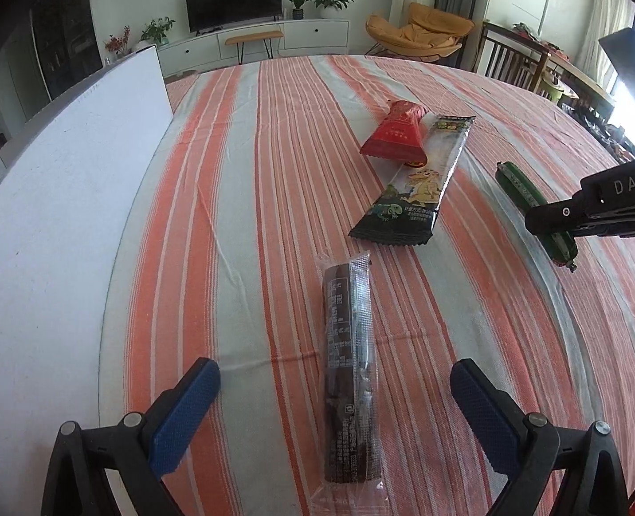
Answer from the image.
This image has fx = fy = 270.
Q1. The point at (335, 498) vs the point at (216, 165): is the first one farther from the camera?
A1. no

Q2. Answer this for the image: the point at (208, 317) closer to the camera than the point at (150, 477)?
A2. no

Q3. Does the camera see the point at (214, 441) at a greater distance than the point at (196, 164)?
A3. no

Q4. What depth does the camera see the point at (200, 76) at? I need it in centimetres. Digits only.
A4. 35.8

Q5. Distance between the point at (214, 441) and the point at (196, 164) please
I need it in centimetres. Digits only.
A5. 19.1

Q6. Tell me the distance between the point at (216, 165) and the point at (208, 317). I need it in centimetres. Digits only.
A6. 12.2

